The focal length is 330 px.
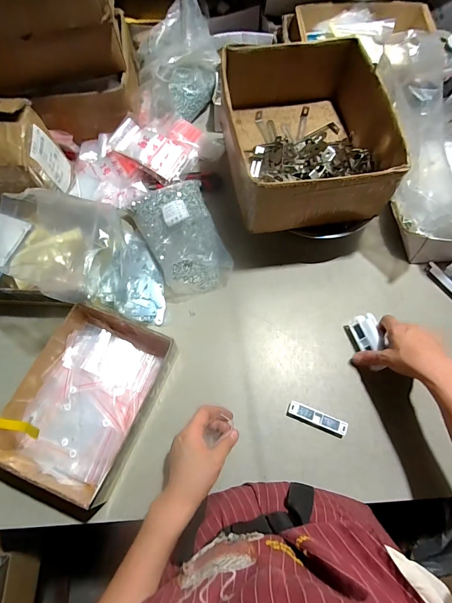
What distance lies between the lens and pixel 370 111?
1.924 ft

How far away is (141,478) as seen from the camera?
1.641ft

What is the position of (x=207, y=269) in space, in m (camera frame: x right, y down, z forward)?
(-0.034, -0.059, 0.627)

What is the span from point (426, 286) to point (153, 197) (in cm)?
54.0

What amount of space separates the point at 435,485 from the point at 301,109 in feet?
2.373

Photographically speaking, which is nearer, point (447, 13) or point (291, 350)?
point (291, 350)

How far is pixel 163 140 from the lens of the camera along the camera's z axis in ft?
2.252

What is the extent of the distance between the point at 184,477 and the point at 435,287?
0.554 metres

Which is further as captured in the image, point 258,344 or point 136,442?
point 258,344

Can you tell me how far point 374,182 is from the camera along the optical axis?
494mm

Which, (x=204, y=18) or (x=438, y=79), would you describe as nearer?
(x=438, y=79)

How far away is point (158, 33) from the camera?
0.720 metres

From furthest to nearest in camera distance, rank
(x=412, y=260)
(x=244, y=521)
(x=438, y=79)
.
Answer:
(x=412, y=260) > (x=438, y=79) > (x=244, y=521)

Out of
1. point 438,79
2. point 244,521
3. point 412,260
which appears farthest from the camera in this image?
point 412,260

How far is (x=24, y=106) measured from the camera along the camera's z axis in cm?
58.7

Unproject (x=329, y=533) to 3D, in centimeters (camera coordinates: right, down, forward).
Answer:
(9.6, 21.6, 29.6)

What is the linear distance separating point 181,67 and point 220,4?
185mm

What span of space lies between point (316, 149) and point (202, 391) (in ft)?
1.544

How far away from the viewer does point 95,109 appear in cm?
70.0

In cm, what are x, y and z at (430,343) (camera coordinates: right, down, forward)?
(29.6, 6.2, 46.7)

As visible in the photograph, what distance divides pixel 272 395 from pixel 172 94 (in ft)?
2.196

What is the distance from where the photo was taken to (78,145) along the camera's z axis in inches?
28.89

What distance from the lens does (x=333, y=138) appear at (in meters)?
0.669
